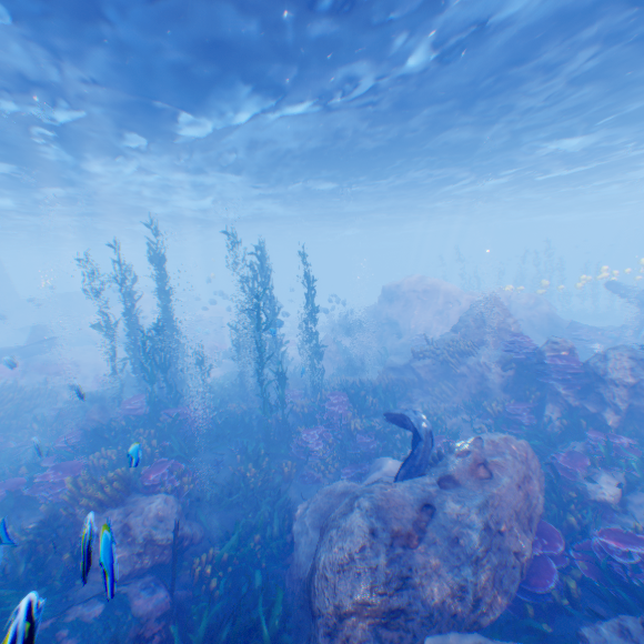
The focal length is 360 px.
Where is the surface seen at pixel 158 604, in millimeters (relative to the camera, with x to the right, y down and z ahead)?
(-2862, 4956, 6242)

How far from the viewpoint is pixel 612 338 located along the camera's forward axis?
749 inches

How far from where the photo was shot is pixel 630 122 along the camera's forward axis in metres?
18.0

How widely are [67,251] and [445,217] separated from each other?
179 feet

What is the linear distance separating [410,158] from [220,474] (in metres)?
19.5

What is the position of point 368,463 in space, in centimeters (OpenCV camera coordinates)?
(154, 470, 1173)

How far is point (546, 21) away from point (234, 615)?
53.0ft

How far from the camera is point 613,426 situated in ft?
33.7

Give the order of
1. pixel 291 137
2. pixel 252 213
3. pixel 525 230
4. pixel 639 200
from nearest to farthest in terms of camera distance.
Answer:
pixel 291 137, pixel 252 213, pixel 639 200, pixel 525 230

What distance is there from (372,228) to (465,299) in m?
31.6

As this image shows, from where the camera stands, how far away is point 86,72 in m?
10.9

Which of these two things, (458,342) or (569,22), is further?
(458,342)

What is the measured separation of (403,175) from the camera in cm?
2499

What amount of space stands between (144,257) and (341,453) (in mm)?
70390

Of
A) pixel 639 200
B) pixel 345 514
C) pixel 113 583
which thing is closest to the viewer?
pixel 113 583

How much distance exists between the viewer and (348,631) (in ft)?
17.1

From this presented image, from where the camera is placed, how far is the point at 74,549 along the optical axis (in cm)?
803

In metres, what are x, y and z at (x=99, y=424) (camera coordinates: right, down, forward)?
(-8.52, 3.95, 13.74)

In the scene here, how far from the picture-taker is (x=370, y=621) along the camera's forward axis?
17.1 ft

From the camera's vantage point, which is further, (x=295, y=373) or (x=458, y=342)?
(x=295, y=373)

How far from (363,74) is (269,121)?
15.4ft

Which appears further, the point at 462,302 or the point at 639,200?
the point at 639,200

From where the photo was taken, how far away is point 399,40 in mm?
10325
